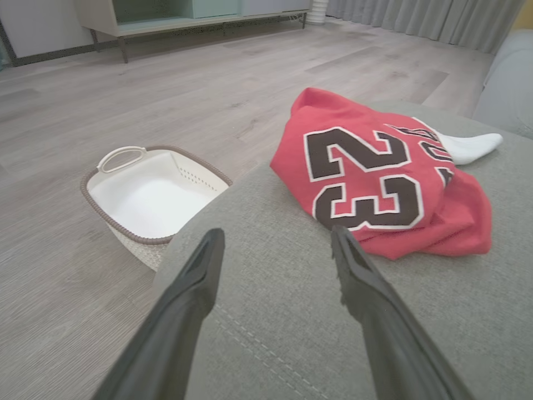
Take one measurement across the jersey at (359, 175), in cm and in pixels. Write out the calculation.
Physical size ≈ 16.8 cm
Edges: (277, 150), (491, 215)
Size in pixels = sqrt((491 - 277)^2 + (215 - 150)^2) = 224 px
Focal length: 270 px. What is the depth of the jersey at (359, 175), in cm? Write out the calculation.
Depth = focal length * physical size / size in pixels = 270 * 16.8 / 224 = 20.2 cm
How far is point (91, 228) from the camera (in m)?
0.666
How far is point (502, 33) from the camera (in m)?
2.632
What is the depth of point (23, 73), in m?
1.380
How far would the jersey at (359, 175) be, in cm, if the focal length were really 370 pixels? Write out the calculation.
Depth = focal length * physical size / size in pixels = 370 * 16.8 / 224 = 27.8 cm
